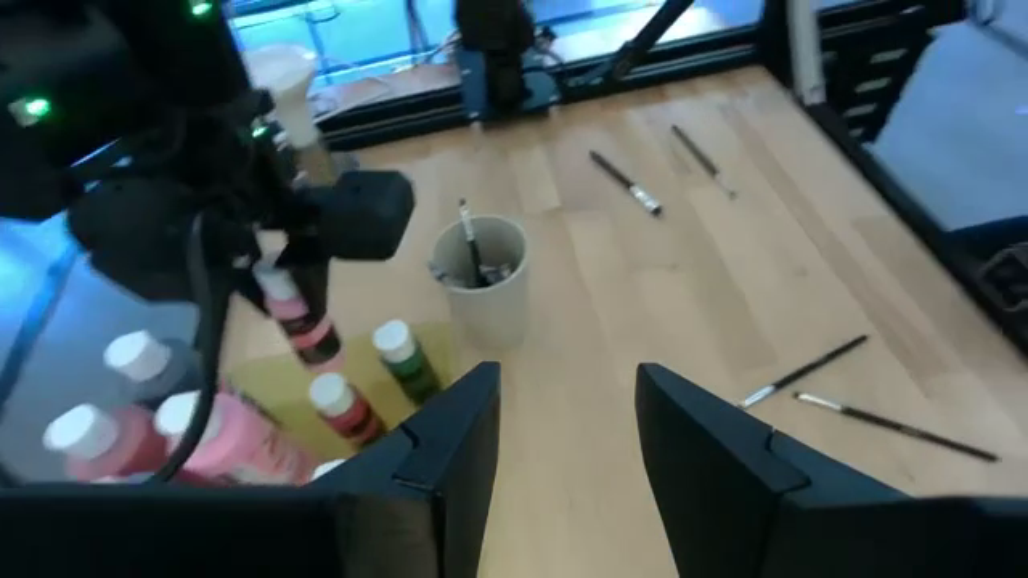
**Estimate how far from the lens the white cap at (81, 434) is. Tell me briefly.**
30 cm, roughly.

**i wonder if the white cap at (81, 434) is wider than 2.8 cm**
Yes.

